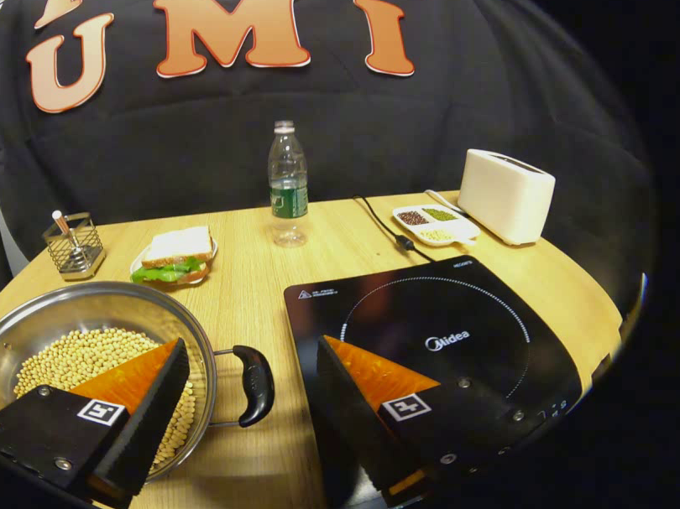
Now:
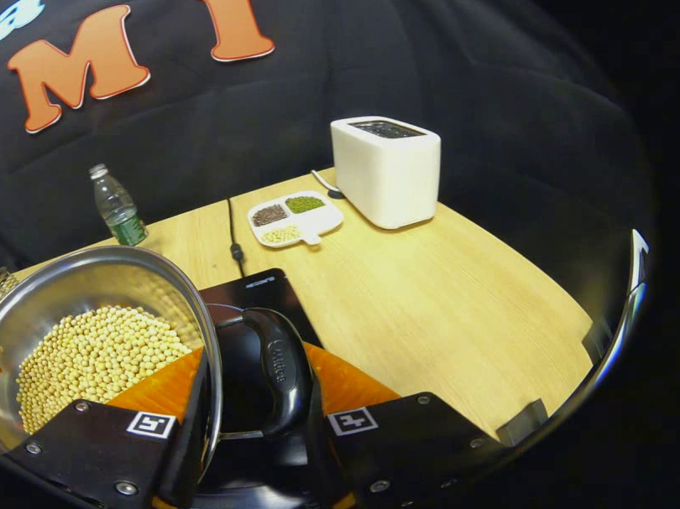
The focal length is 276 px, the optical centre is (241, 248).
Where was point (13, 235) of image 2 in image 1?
[81, 187]
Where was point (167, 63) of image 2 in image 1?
[325, 54]
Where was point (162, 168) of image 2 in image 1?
hidden
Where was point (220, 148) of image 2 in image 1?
[354, 148]
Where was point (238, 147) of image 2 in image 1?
[368, 151]
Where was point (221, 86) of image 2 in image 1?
[365, 92]
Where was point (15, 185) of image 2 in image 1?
[112, 132]
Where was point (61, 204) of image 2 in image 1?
[164, 165]
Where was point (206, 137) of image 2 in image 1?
[344, 135]
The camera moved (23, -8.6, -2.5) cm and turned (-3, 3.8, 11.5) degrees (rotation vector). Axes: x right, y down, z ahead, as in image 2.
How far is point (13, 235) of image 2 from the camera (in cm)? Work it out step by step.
Match in image 1: (81, 187)
Lens distortion: too large to triangulate
Depth by eye ≈ 67.1 cm
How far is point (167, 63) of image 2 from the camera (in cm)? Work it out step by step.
Match in image 1: (325, 54)
Lens distortion: too large to triangulate
Depth by eye ≈ 48.2 cm
